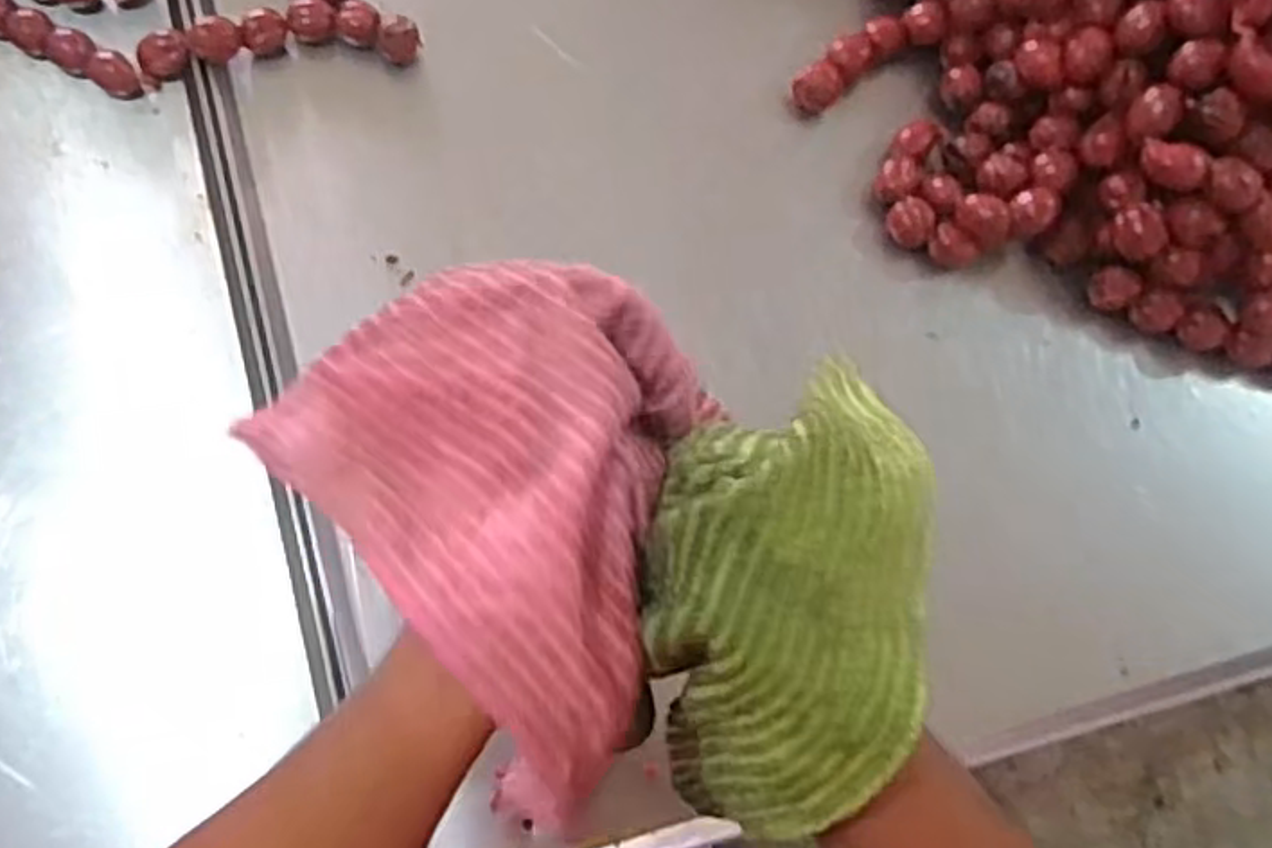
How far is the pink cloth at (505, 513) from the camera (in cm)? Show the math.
Edge pixels: (332, 347), (624, 747)
Actual span ~ 16.9 cm
Apparent span = sqrt((624 - 332)**2 + (747 - 347)**2) = 495 px
Focal length ~ 1050 px
Depth = focal length * actual span / apparent span = 1050 * 16.9 / 495 = 35.8 cm
